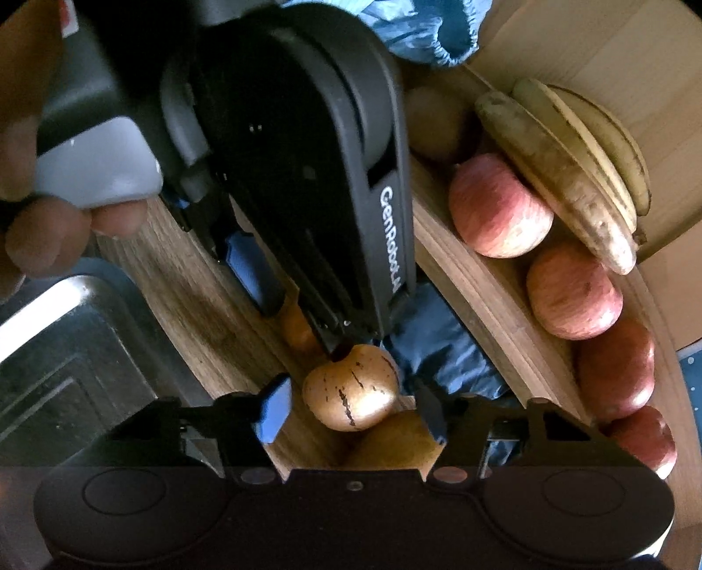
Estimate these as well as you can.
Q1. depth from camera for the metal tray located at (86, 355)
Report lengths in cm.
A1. 12.3

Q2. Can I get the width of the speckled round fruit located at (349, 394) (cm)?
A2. 4.6

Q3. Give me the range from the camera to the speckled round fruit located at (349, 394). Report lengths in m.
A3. 0.143

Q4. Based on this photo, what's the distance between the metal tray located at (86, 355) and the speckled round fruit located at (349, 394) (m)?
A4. 0.135

